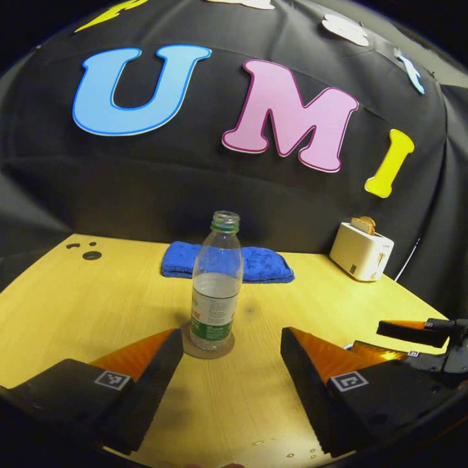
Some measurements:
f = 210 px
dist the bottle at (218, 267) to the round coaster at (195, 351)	15.6 cm.
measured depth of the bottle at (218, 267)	21.7 cm.
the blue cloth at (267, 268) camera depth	49.5 cm.
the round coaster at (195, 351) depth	25.0 cm.
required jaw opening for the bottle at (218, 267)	5.6 cm.
